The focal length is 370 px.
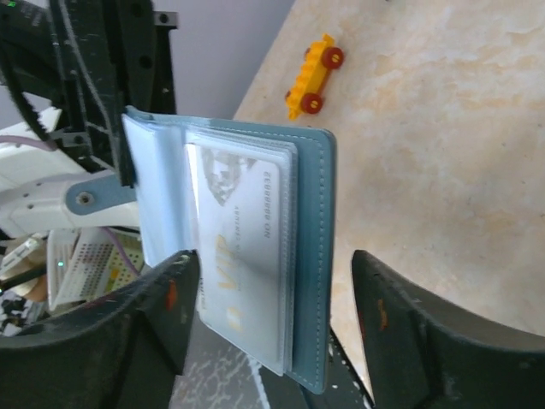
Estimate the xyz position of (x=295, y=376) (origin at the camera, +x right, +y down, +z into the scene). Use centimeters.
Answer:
(0.9, 6.9, 14.6)

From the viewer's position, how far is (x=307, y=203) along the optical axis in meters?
0.121

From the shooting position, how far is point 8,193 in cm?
45.8

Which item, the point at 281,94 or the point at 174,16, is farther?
the point at 281,94

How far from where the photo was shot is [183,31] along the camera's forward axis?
2.205ft

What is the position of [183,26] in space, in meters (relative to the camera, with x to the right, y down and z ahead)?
(-0.160, -0.319, 0.668)

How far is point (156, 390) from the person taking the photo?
98 mm

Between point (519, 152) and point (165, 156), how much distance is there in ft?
0.827

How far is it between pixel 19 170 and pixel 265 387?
36.0cm

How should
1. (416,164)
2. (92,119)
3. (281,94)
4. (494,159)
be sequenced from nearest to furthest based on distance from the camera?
(92,119) → (494,159) → (416,164) → (281,94)

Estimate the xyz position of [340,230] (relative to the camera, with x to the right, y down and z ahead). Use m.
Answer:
(0.074, 0.028, 0.400)

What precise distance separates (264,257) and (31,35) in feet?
0.879

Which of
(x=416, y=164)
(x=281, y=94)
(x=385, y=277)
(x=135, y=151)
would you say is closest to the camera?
(x=385, y=277)

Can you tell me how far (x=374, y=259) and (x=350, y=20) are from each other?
1.529ft

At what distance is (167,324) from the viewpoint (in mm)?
106

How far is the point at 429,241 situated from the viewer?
0.307 m

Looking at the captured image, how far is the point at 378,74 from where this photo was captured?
1.378 feet

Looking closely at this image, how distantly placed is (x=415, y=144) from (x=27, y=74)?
33.4 cm

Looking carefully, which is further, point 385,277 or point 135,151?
point 135,151

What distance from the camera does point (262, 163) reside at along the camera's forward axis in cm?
12.5

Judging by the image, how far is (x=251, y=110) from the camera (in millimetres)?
683

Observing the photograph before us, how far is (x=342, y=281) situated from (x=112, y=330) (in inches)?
12.78

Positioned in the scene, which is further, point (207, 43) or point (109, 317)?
point (207, 43)
